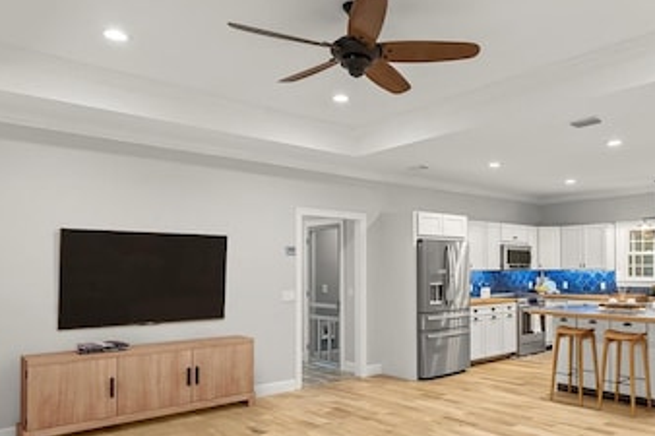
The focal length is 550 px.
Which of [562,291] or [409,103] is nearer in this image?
[409,103]

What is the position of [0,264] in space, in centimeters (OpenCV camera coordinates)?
(-261, 42, 511)

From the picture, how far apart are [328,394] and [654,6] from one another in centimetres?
484

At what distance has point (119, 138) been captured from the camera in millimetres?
5688

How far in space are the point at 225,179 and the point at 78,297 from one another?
1840 mm

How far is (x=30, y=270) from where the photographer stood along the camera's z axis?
522 cm

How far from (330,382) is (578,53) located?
473 cm

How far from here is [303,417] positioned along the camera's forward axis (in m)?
5.25

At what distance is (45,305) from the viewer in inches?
207

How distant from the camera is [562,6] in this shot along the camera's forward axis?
3.25 metres

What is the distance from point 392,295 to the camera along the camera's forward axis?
716 centimetres

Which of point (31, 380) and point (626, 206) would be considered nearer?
point (31, 380)

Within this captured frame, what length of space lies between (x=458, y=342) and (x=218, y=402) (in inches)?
127

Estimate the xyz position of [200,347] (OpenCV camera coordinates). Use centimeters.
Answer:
(-119, 128, 558)

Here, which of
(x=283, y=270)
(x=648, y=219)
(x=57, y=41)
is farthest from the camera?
(x=648, y=219)

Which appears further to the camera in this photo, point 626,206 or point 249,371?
point 626,206

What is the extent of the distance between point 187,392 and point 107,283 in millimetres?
1236

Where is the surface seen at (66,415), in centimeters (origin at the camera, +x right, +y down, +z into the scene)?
(-209, 165, 486)

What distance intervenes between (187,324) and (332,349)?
292 cm

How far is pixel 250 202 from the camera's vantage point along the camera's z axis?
644 centimetres

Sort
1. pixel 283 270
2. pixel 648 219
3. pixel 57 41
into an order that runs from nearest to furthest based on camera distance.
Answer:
pixel 57 41
pixel 283 270
pixel 648 219

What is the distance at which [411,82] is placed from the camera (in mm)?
4671

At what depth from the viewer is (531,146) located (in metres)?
5.65
